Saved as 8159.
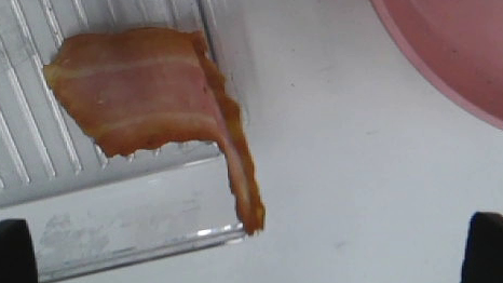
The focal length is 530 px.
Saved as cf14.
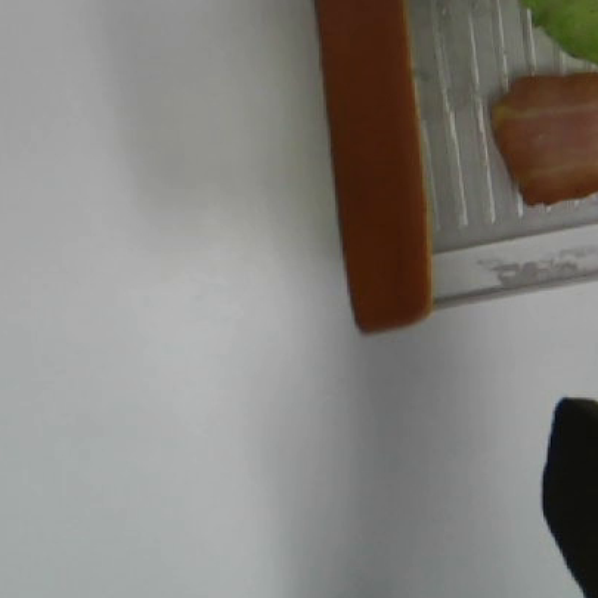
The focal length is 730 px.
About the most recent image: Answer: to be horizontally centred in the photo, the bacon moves left.
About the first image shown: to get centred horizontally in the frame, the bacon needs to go right.
